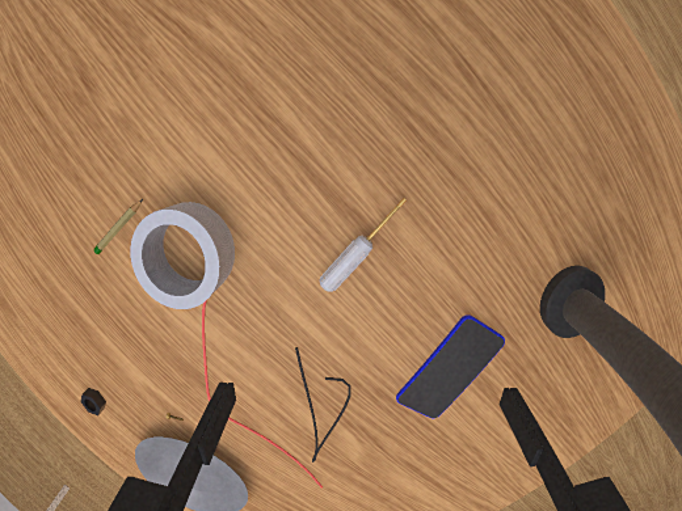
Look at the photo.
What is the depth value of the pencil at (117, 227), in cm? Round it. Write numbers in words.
thirty-seven centimetres
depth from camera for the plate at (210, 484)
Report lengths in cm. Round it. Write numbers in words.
fifty centimetres
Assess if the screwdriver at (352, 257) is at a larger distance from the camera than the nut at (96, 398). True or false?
false
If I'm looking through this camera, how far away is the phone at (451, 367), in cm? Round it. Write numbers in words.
forty centimetres
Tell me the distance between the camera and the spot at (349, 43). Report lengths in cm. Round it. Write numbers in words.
thirty-one centimetres
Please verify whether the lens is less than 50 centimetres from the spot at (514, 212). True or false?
true
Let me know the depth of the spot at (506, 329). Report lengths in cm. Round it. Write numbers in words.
thirty-nine centimetres
